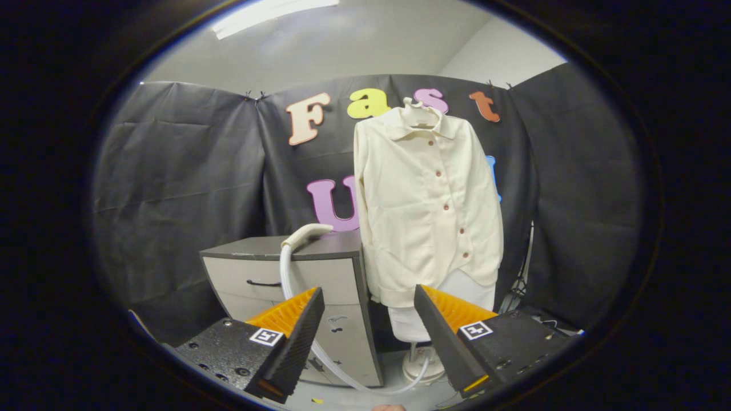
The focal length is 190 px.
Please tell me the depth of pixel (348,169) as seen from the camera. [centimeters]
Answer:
around 88.4 cm
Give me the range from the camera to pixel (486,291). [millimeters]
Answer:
around 443 mm
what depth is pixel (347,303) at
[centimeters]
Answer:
around 41.7 cm
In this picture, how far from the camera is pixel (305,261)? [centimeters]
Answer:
around 40.7 cm
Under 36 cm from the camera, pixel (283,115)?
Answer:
no
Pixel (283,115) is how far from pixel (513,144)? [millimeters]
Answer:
around 1385 mm
